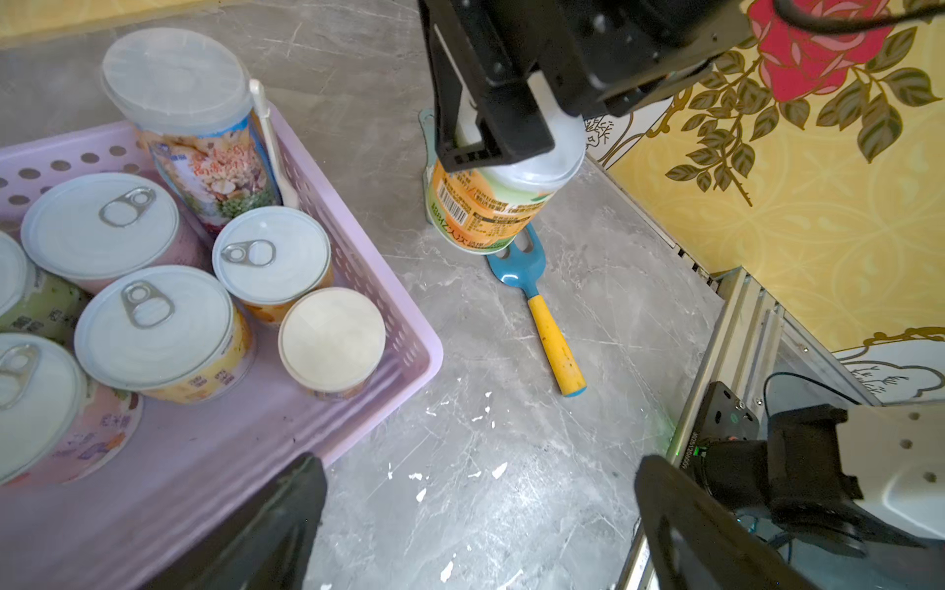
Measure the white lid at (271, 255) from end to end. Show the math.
True size: about 7.3 cm
Edge pixels: (271, 206), (271, 303)
Apparent size = 303 - 206 = 97 px
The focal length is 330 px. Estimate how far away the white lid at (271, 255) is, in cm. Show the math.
Depth = focal length * true size / apparent size = 330 * 7.3 / 97 = 24.8 cm
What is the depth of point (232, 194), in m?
0.227
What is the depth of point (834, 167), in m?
0.392
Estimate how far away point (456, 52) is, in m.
0.105
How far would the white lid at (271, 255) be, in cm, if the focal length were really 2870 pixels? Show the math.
Depth = focal length * true size / apparent size = 2870 * 7.3 / 97 = 216.0 cm
